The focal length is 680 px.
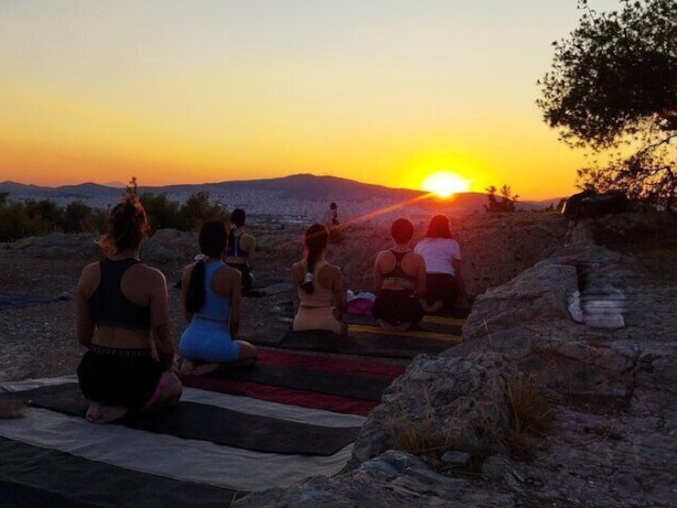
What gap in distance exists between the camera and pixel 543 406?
3325 millimetres

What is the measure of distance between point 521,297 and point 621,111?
5565 millimetres

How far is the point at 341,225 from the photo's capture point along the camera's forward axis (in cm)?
1504

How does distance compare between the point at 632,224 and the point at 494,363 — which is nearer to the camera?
the point at 494,363

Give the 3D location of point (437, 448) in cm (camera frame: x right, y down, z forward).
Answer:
(41, 80, 278)

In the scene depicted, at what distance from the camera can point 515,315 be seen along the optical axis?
571 centimetres

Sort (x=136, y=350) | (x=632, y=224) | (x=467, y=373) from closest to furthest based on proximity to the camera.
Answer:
(x=467, y=373), (x=136, y=350), (x=632, y=224)

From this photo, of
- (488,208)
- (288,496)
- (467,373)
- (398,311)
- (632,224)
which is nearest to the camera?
(288,496)

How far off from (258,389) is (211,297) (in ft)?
2.82

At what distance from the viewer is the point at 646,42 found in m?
9.72

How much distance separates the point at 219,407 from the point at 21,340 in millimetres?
4015

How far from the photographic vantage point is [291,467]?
144 inches

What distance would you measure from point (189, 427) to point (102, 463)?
0.68 m

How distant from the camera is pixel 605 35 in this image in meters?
10.0

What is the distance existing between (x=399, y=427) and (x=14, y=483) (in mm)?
1921

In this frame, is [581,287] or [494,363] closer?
[494,363]

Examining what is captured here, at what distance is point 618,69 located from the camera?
9.86 m

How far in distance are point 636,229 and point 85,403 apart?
878 centimetres

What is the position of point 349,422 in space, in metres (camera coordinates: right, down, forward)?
(0.08, 1.12, 4.51)

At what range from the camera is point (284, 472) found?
3564 millimetres

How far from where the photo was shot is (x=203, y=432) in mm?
4135

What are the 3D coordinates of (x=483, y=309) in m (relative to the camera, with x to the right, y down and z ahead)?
(1.30, 0.50, 6.05)

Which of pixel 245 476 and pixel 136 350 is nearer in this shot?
pixel 245 476
